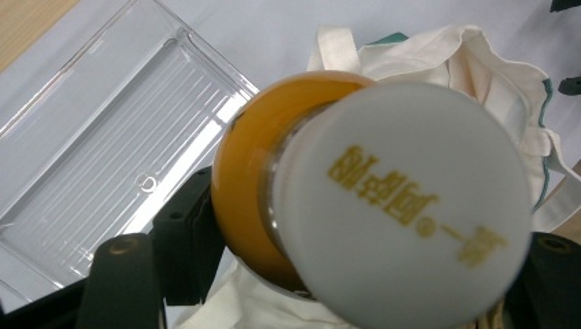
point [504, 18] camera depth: 13 inches
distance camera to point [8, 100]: 11 inches
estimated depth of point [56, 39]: 11 inches
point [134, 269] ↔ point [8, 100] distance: 13 inches
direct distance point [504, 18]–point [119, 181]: 18 inches
